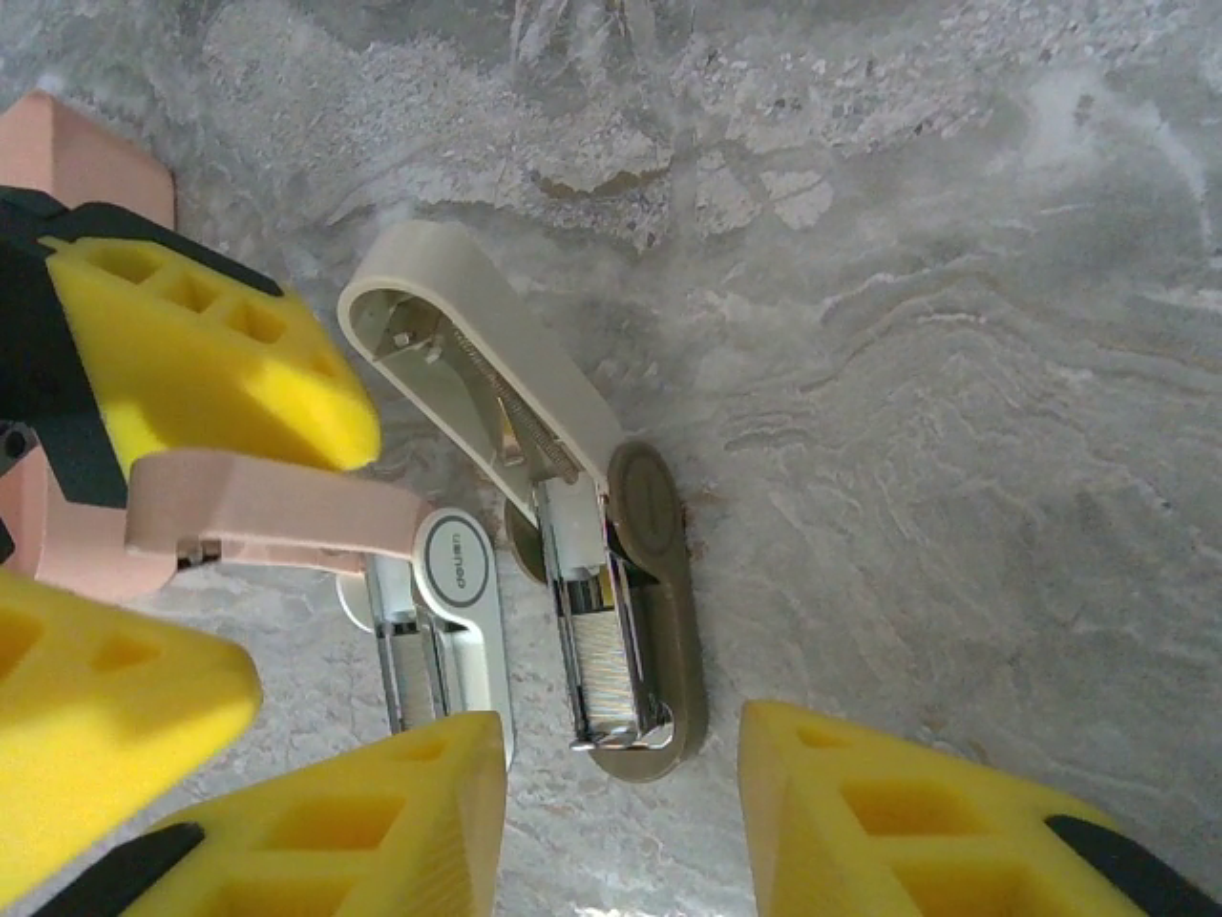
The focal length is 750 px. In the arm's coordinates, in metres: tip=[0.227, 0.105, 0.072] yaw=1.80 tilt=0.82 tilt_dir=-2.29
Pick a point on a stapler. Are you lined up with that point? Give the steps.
Stapler: at (451, 597)
Spot straight below the gripper: (783, 692)
Gap right in the picture ≈ -0.068 m
Gap up in the picture ≈ 0.019 m
Picture right, in the arm's axes = (cos(yaw), sin(yaw)) = (cos(1.80), sin(1.80)) = (-0.227, 0.974)
Picture up, in the arm's axes = (-sin(yaw), cos(yaw)) = (-0.974, -0.227)
Move = gap right * picture right + gap up * picture up = -0.068 * (-0.227, 0.974) + 0.019 * (-0.974, -0.227) = (-0.003, -0.071) m
New position = tip + move = (0.227, 0.105) + (-0.003, -0.071) = (0.224, 0.034) m
Length of the move = sqrt((-0.003)^2 + (-0.071)^2) = 0.071 m
Lined up (within 0.02 m)? 0.071 >= 0.02, so no
